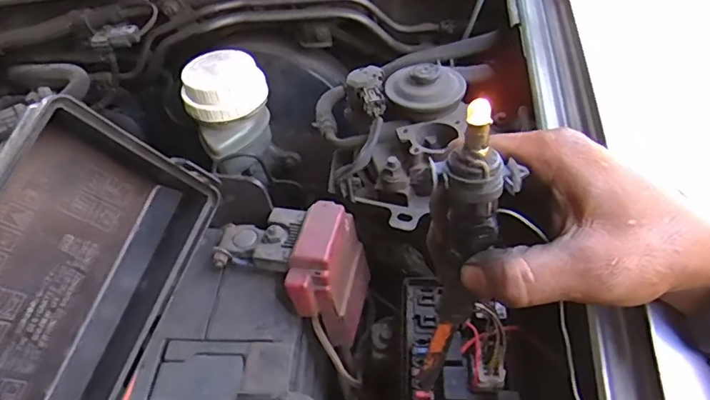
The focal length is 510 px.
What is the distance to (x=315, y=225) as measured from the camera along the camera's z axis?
0.362m

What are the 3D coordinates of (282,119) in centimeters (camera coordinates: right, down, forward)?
(-8.7, -9.6, 60.6)

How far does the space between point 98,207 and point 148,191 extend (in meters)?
0.026

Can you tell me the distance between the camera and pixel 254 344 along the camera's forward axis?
343 mm

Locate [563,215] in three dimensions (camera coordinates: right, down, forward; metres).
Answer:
(0.093, 0.007, 0.227)

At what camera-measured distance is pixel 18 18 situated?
1.831 feet

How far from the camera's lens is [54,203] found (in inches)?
9.02

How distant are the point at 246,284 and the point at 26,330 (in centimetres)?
16.5

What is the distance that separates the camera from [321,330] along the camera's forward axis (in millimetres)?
381

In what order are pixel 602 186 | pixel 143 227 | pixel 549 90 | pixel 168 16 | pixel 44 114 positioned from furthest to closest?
pixel 168 16 → pixel 549 90 → pixel 143 227 → pixel 602 186 → pixel 44 114

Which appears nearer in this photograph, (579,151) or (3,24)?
(579,151)

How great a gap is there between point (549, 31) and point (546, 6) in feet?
0.109

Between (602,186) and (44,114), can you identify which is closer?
(44,114)

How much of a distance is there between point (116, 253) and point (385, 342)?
0.228m

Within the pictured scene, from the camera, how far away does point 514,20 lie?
0.457m

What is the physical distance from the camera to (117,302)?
25.1cm

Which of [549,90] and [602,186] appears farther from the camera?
[549,90]

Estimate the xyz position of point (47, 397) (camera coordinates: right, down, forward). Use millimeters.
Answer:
(-143, 92, 237)

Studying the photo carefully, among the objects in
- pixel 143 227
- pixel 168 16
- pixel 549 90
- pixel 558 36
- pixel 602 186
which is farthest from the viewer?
pixel 168 16

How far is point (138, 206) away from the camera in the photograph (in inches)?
10.20

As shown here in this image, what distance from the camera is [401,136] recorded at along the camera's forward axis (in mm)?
392

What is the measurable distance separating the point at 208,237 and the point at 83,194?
178 mm

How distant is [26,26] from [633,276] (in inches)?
24.97
